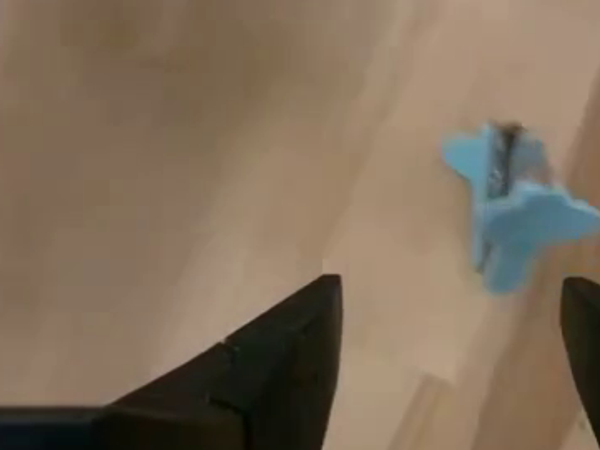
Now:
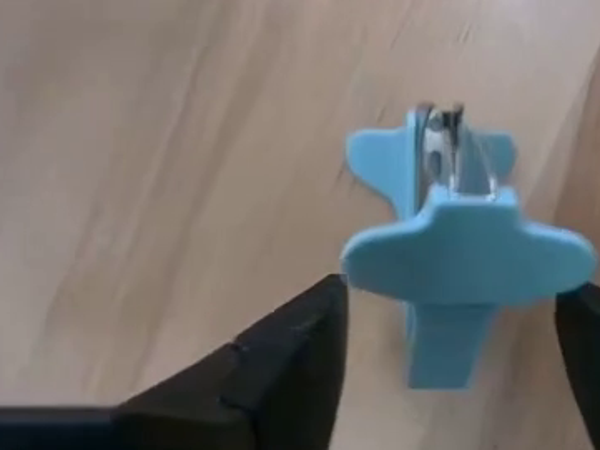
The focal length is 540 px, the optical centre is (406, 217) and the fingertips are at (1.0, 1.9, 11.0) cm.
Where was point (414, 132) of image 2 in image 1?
[487, 140]
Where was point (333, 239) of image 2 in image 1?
[432, 205]
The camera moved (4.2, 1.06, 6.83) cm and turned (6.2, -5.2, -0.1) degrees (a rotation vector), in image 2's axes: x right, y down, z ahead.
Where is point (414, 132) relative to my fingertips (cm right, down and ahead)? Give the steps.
Match in image 1: (487, 140)
Lens distortion: small
Without the rotation = (487, 140) rotated by (-6.2, 5.2, 0.1) degrees = (537, 198)
Shift in x = 537 - 414 = 123 px
Pixels from centre = 537 - 406 = 131 px
Depth = (focal length × move right - pixels from centre × move ahead) / shift = (540 × 4.2 - 131 × 6.83) / 123 = (2268 - 894.73) / 123 = 1373.27 / 123 = 11.2 cm
Right of the camera = (x - centre x) × depth / focal length = (414 - 406) × 11.2 / 540 = 0.2 cm
Down from the camera = (y - centre y) × depth / focal length = (132 - 217) × 11.2 / 540 = -1.8 cm
From the fingertips = (right, down, depth) - fingertips = (0.2, -1.8, 11.2) - (1.0, 1.9, 11.0) = (-0.8, -3.7, 0.2) cm
Between the fingers? no
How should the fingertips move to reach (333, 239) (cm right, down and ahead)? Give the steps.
Match in image 1: (432, 205)
Lens distortion: small
Without the rotation = (432, 205) rotated by (-6.2, 5.2, 0.1) degrees = (482, 264)
Shift in x = 482 - 333 = 149 px
Pixels from centre = 482 - 406 = 76 px
Depth = (focal length × move right - pixels from centre × move ahead) / shift = (540 × 4.2 - 76 × 6.83) / 149 = (2268 - 519.08) / 149 = 1748.92 / 149 = 11.7 cm
Right of the camera = (x - centre x) × depth / focal length = (333 - 406) × 11.7 / 540 = -1.6 cm
Down from the camera = (y - centre y) × depth / focal length = (239 - 217) × 11.7 / 540 = 0.5 cm
From the fingertips = (right, down, depth) - fingertips = (-1.6, 0.5, 11.7) - (1.0, 1.9, 11.0) = (-2.6, -1.4, 0.7) cm
Between the fingers? maybe
